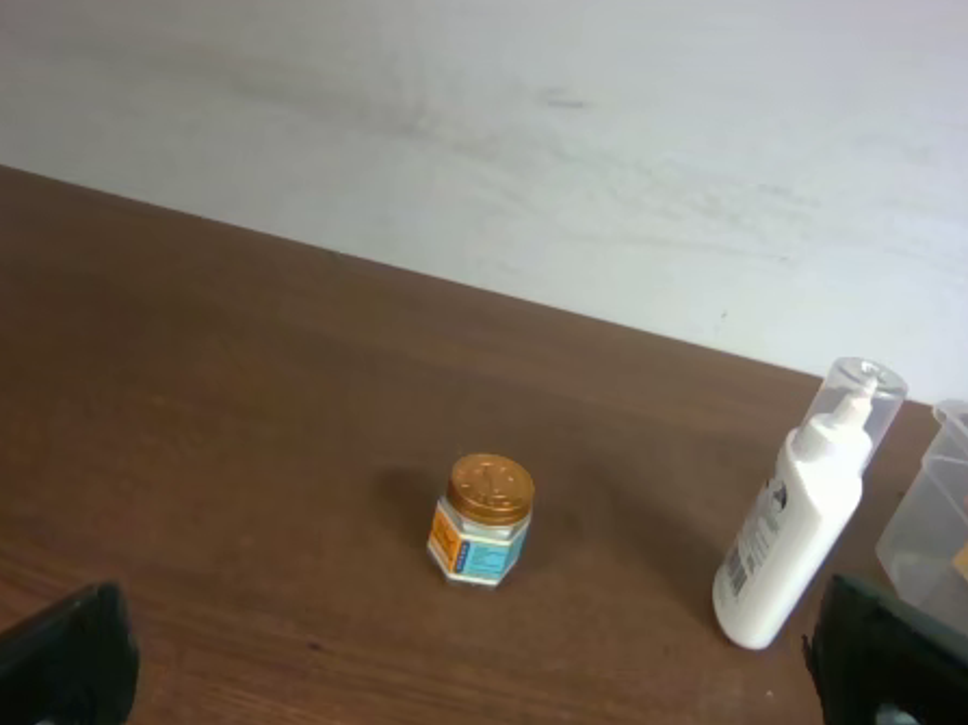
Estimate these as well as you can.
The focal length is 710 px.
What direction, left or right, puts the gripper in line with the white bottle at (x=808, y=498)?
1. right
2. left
1.
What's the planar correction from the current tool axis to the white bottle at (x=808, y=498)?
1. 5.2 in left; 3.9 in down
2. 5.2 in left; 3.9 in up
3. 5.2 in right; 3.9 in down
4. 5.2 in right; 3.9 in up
3.
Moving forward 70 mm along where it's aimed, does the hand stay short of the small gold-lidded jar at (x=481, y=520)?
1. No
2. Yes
2.
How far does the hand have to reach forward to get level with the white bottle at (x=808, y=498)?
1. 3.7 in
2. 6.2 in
2.
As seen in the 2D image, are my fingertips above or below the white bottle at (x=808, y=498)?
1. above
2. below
2.
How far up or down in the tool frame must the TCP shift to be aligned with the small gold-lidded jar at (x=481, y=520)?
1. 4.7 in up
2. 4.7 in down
2.
